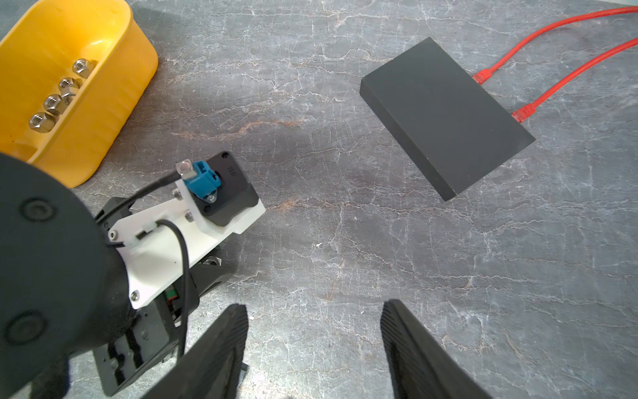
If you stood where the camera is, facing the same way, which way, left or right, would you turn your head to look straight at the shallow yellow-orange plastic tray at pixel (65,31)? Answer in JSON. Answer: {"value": "left"}
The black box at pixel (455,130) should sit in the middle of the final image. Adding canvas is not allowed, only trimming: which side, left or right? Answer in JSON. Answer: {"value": "left"}
